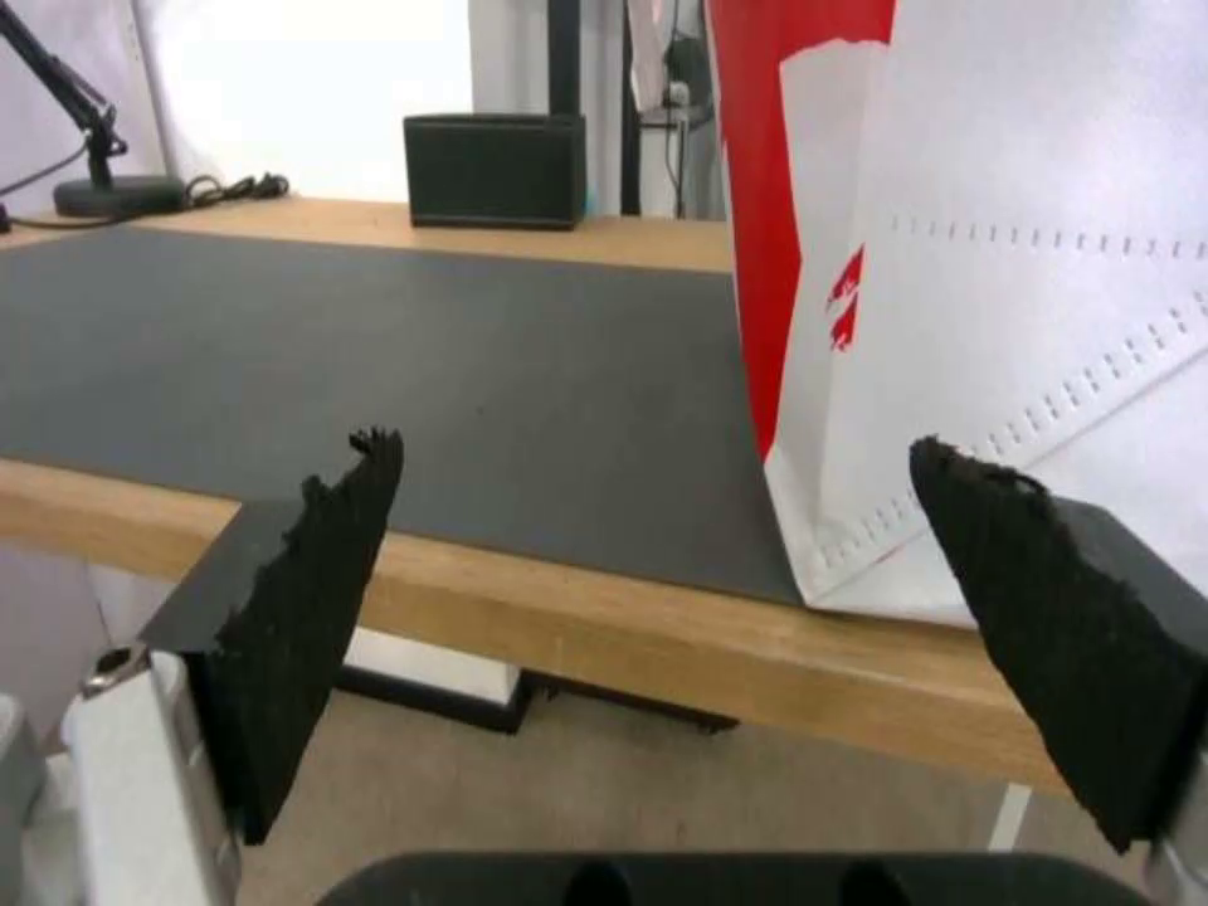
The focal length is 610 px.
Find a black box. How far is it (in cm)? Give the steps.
Position in the image: (497, 171)
Endpoints: (407, 171), (584, 171)
Size in the image = 584 − 407 = 177 px
Real size ≈ 21.2 cm
Distance from the camera = focal length × real size / size in the image = 610 × 21.2 / 177 = 73.1 cm
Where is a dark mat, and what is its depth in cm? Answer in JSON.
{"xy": [376, 354], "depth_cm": 40.5}
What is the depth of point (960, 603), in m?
0.179
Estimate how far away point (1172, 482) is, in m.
0.166
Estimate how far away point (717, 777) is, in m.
1.190
